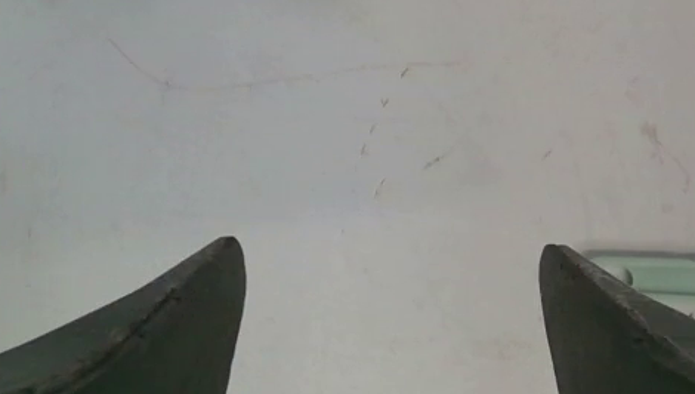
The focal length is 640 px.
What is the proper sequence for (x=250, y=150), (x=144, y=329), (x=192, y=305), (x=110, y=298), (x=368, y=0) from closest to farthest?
1. (x=144, y=329)
2. (x=192, y=305)
3. (x=110, y=298)
4. (x=250, y=150)
5. (x=368, y=0)

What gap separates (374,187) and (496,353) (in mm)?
97

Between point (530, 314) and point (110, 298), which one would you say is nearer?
point (110, 298)

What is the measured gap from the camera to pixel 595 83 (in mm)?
330

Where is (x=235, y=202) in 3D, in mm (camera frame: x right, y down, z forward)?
(-50, 2, 293)

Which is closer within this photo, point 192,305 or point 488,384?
point 192,305

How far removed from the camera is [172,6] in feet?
1.01

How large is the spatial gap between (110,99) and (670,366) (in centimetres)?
27.1

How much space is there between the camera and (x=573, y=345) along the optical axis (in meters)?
0.12

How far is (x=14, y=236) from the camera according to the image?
278 mm

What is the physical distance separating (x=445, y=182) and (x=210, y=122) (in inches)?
4.52

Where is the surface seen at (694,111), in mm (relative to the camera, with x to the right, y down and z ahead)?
(191, -47, 335)

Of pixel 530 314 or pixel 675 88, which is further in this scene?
pixel 675 88

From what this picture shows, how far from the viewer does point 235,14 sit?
1.017 ft

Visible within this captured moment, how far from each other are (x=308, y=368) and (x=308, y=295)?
1.24 inches

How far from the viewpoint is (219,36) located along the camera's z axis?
1.007 ft

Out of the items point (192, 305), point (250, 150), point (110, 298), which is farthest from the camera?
point (250, 150)

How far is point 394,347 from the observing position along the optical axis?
0.29 metres

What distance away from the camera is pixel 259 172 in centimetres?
29.7

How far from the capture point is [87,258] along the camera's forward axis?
280 mm

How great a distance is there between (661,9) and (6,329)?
36.3cm

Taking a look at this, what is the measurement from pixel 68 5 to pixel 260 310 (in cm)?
16.6

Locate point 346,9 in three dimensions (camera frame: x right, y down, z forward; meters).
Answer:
(0.000, -0.094, 0.319)
